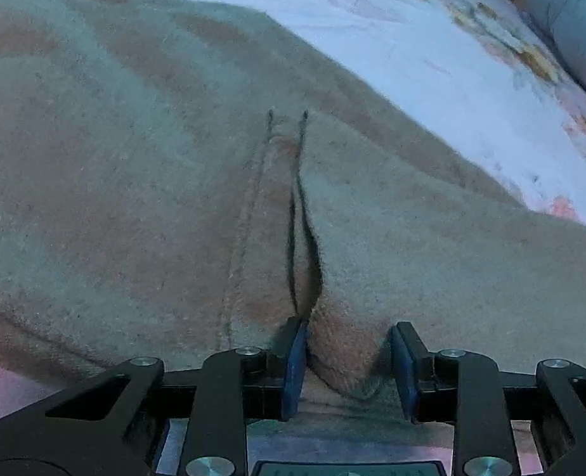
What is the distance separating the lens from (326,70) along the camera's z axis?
0.284 metres

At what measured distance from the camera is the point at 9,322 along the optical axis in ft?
0.376

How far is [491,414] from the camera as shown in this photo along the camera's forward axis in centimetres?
7.6

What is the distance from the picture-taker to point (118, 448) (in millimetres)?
67

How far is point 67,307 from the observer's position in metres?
0.126

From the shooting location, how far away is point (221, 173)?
18.8cm

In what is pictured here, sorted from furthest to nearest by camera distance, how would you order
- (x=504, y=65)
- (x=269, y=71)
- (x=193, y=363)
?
(x=504, y=65) → (x=269, y=71) → (x=193, y=363)

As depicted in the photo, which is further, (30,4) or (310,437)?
(30,4)

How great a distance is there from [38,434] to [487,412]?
0.079m

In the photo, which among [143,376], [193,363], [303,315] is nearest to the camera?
[143,376]

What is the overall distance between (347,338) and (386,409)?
0.098ft

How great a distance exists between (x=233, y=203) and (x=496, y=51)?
0.599 m

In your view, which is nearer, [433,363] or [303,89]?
[433,363]

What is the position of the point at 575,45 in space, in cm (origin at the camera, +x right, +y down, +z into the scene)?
(61.3, -42.4, 84.4)

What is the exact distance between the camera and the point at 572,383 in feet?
0.270

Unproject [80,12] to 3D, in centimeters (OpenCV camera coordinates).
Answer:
(-11.6, -11.7, 21.3)

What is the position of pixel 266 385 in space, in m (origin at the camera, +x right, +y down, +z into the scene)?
(-0.006, 0.033, 0.104)

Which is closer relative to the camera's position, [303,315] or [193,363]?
[193,363]

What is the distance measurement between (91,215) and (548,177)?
0.408 metres

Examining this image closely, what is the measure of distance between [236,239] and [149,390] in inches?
3.55

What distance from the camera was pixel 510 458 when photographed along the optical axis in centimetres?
6.2

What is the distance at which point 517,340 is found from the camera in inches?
8.02

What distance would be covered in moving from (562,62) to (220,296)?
3.587 feet
